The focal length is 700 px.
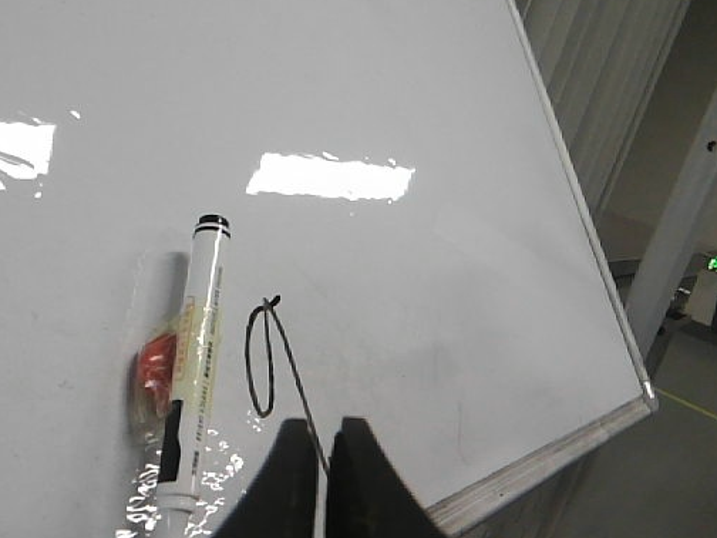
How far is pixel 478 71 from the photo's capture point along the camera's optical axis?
0.63 meters

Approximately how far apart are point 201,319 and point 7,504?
87 mm

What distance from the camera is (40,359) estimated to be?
0.23m

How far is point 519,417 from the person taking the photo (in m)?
0.49

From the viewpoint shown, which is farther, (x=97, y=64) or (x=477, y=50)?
(x=477, y=50)

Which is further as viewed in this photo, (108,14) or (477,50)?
(477,50)

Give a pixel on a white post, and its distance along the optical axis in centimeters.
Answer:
[690, 212], 68.9 centimeters

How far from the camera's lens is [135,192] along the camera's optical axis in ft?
0.94

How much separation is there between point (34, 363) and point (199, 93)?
158mm

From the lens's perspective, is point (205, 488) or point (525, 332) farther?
point (525, 332)

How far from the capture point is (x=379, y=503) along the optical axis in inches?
3.42

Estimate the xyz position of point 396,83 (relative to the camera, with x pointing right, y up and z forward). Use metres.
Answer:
(0.026, 0.131, 0.498)

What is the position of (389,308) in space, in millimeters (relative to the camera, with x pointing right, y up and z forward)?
(18, -23, 409)

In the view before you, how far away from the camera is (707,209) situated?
70.2 cm

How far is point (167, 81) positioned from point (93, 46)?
0.04m

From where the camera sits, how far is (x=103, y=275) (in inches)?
10.34

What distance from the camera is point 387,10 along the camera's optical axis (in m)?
0.52

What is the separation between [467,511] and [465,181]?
0.25m
